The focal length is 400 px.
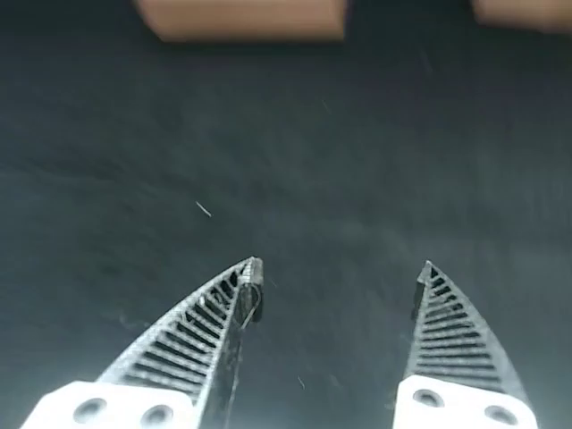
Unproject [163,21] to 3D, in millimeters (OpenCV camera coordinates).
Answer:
(-91, -144, 316)

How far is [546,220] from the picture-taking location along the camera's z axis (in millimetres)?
259

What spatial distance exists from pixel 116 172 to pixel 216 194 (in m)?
0.077

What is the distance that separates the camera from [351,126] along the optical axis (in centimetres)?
29.5

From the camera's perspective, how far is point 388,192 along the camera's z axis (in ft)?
0.899

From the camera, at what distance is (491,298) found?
24.4cm

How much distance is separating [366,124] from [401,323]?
0.459 feet

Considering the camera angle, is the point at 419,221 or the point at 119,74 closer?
the point at 419,221

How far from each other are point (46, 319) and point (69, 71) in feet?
0.662

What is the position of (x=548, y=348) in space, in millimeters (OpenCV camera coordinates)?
(152, 80, 231)

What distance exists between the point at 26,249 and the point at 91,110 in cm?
11.6

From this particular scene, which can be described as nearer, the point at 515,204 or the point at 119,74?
the point at 515,204

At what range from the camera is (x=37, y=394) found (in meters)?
0.243

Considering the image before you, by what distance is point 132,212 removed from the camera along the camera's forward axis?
28.3 cm

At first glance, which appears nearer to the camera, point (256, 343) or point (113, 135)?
point (256, 343)

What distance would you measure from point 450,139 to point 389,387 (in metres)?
0.169

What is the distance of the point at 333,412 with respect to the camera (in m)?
0.228

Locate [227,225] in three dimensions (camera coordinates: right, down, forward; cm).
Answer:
(-3.6, 1.2, 27.3)

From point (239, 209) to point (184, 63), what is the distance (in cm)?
13.8

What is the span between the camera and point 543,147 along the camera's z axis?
0.277 m

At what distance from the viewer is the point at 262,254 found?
0.265m
